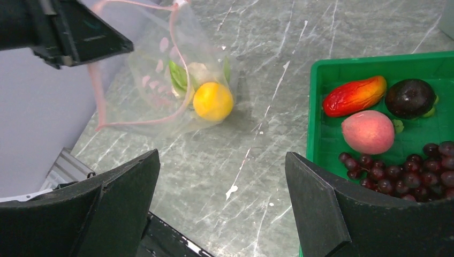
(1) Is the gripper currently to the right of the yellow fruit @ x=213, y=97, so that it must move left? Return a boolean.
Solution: True
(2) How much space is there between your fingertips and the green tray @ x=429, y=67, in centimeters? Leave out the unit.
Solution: 41.9
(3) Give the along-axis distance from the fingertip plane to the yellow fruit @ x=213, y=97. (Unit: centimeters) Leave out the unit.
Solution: 23.2
